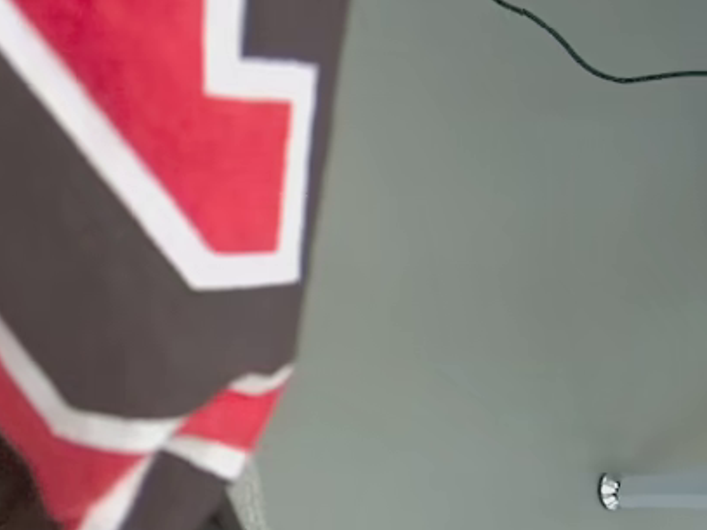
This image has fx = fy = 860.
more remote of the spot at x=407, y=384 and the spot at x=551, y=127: The spot at x=551, y=127
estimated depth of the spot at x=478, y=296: 1005 millimetres
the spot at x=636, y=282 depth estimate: 1168 millimetres
